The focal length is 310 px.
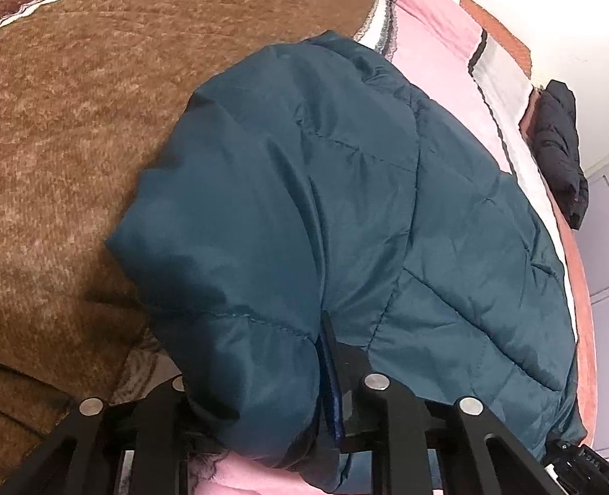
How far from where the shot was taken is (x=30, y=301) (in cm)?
9.8

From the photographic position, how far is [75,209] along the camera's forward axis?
0.410ft

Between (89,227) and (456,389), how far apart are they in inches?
8.49

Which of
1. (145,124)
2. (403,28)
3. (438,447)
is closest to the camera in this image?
(438,447)

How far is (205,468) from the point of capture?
121 mm

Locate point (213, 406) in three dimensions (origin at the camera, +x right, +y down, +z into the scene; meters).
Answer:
(-0.021, 0.039, 0.067)

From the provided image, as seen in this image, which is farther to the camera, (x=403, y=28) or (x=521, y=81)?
(x=521, y=81)

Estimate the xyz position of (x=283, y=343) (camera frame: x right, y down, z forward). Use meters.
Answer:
(-0.005, 0.026, 0.083)

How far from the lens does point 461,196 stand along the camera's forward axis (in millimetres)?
180

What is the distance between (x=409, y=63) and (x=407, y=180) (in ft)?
1.37

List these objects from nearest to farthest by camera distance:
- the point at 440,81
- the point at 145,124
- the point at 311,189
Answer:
the point at 311,189 < the point at 145,124 < the point at 440,81

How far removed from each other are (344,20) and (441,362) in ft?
1.58

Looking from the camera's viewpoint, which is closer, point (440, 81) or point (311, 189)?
point (311, 189)

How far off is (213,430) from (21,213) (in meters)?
0.14

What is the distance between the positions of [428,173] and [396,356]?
4.00 inches

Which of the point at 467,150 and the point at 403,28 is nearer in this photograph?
the point at 467,150

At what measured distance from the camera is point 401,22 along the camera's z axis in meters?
0.63

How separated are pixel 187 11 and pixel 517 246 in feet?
1.14

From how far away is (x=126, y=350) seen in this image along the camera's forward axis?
11.6cm

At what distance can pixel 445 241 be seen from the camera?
0.17m

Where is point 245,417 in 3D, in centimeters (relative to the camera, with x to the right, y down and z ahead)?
(-1.3, 4.0, 6.5)

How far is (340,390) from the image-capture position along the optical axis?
7.5 centimetres

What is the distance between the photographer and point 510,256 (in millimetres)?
199
